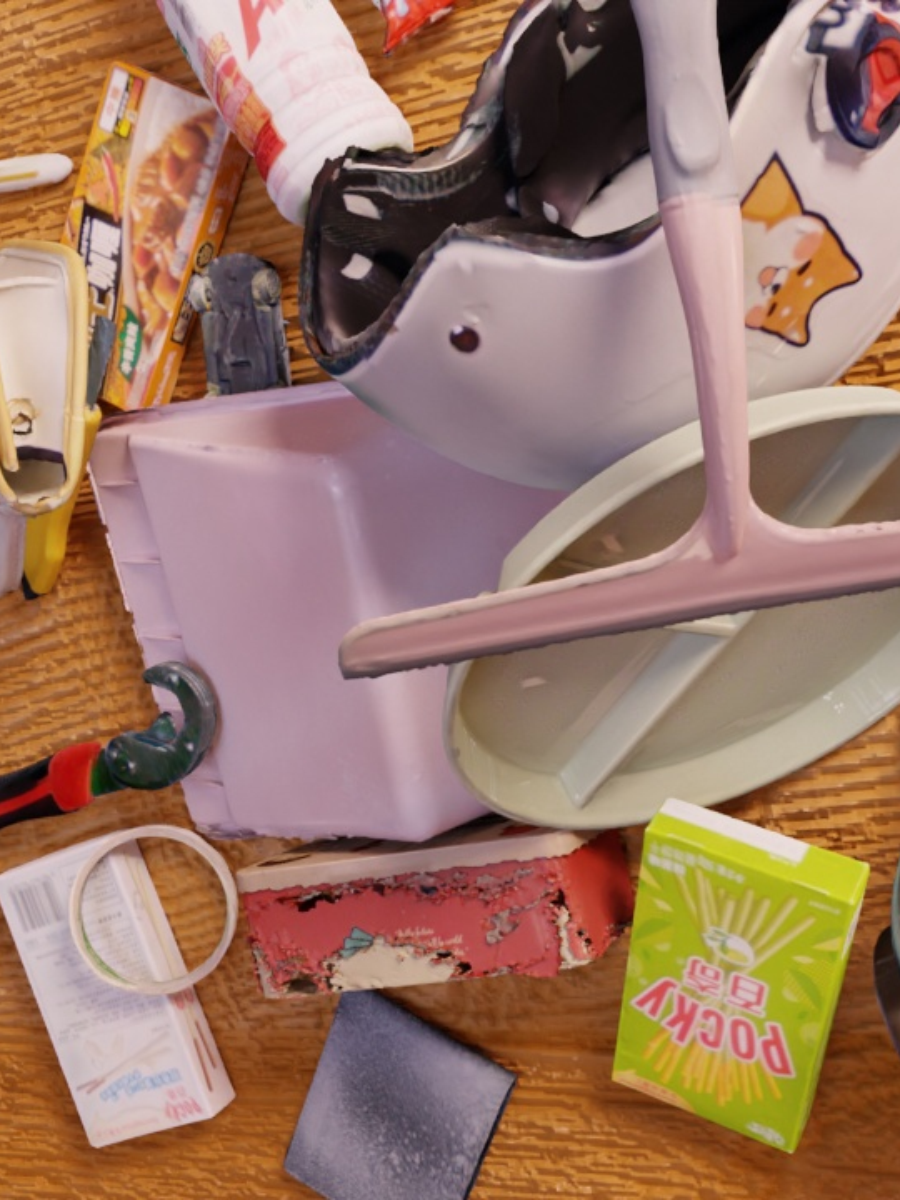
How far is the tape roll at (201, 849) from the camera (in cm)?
78.4
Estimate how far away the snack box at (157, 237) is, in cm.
74.5
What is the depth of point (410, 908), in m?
0.652
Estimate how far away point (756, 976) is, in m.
0.627
